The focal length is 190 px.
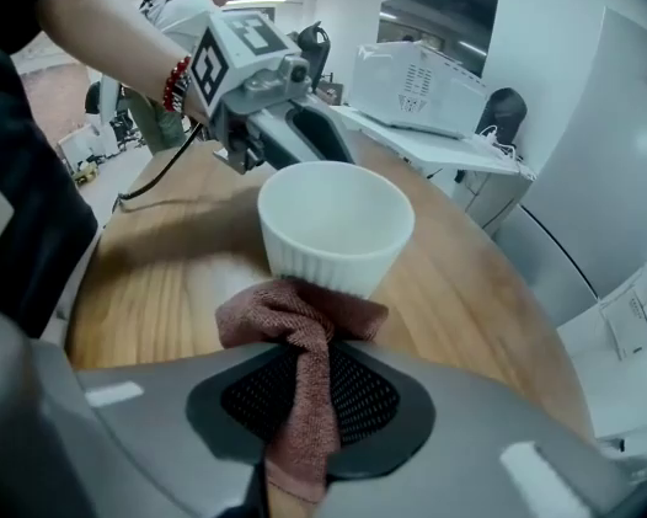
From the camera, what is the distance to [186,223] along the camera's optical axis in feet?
0.68

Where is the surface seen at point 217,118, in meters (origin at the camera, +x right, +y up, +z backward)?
(-0.098, 0.129, -0.129)

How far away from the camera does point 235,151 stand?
0.530 feet

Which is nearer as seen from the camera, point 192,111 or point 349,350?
point 349,350

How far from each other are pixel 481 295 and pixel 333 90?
3.31 m

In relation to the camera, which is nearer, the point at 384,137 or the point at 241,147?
the point at 241,147

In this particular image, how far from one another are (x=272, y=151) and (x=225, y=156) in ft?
0.36

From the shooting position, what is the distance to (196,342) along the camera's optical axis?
130 mm

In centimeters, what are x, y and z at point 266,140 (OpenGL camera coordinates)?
(-4.8, 10.0, -13.4)

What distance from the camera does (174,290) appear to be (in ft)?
0.50

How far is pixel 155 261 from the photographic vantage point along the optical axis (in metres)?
0.17

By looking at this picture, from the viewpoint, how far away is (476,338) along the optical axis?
15.4 centimetres

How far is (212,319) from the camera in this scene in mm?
144

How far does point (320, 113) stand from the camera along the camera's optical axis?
6.16 inches

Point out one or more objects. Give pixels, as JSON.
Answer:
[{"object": "reddish-brown cloth", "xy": [303, 366]}, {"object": "mug", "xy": [335, 227]}]

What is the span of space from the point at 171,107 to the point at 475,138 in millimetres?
1168

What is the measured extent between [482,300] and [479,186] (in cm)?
138.5

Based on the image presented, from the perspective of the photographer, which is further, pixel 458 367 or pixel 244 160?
pixel 244 160
